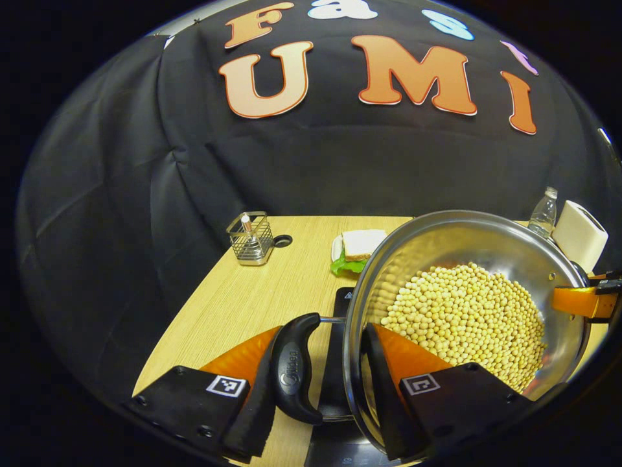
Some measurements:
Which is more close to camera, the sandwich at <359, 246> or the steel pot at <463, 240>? The steel pot
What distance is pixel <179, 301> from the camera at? Approx. 68.0 centimeters
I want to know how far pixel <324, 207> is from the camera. Approx. 60.5 centimeters
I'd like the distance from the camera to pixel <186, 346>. Approx. 24.8 centimeters
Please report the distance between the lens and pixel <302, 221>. Approx. 58.3 centimeters
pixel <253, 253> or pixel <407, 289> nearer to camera Pixel <407, 289>
